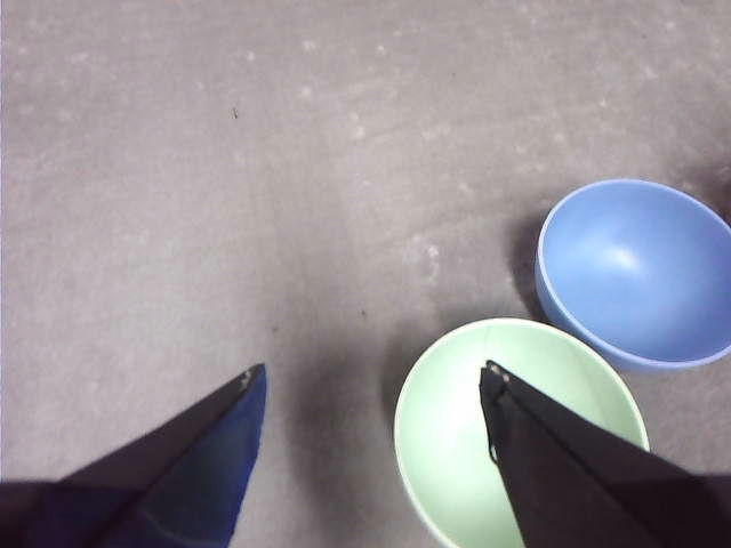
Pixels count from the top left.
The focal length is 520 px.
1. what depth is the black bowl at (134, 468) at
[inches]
This image doesn't seem to have a black bowl in it.
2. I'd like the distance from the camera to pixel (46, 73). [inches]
23.4 in.
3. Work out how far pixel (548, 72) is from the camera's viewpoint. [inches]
22.6 in.
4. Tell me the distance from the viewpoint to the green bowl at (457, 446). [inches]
14.5 in.
